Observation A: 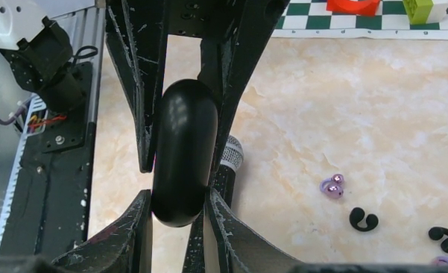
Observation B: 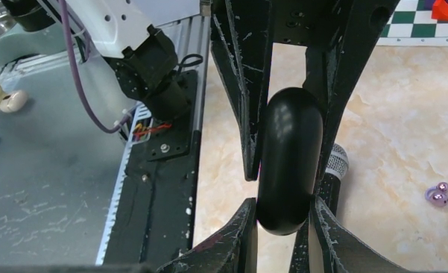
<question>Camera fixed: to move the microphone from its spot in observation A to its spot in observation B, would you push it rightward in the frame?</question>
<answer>yes</answer>
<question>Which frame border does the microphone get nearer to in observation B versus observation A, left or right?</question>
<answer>right</answer>
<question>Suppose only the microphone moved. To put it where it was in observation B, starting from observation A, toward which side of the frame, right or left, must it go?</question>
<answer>right</answer>
